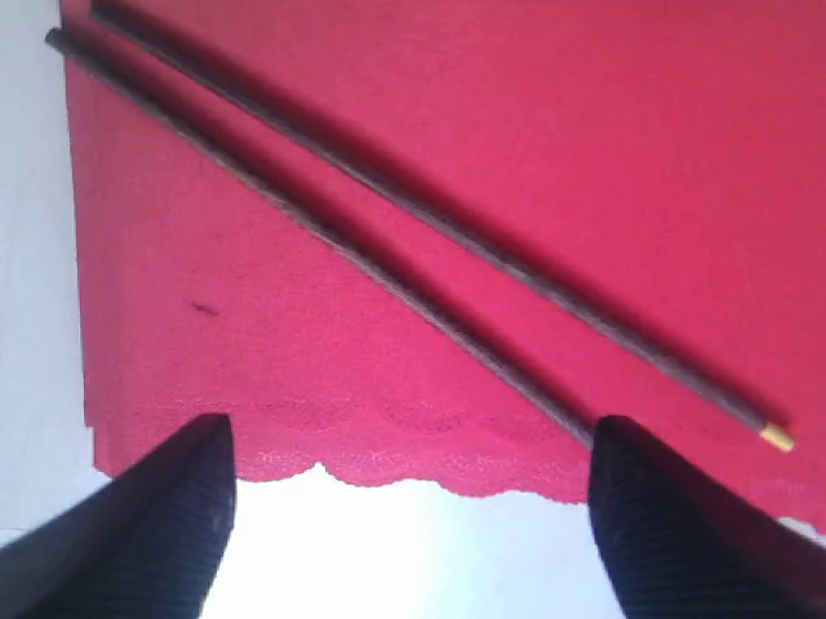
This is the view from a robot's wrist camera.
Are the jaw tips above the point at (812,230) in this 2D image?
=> no
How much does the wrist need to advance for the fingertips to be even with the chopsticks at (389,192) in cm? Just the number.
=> 7.4
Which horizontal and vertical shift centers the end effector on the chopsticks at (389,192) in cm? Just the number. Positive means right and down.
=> -0.7, -3.6
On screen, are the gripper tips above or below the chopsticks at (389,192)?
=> below
